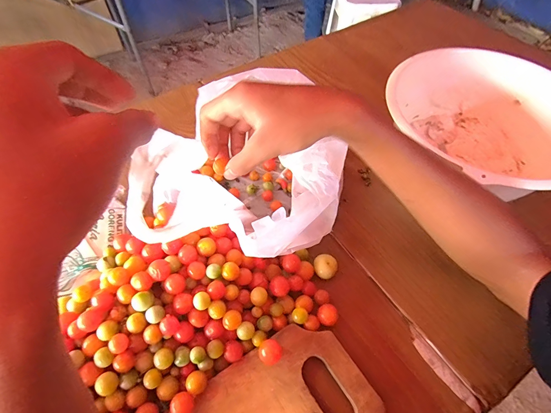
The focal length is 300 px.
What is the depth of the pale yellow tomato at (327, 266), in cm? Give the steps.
Opposite edges: (325, 253), (325, 279)
Actual size: about 3.0 cm
Size in the image = 279 - 253 = 26 px
Depth = focal length * actual size / size in the image = 300 * 3.0 / 26 = 34.6 cm
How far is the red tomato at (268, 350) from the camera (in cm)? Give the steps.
Opposite edges: (270, 338), (270, 365)
Actual size: about 2.6 cm
Size in the image = 365 - 338 = 27 px
Depth = focal length * actual size / size in the image = 300 * 2.6 / 27 = 28.9 cm
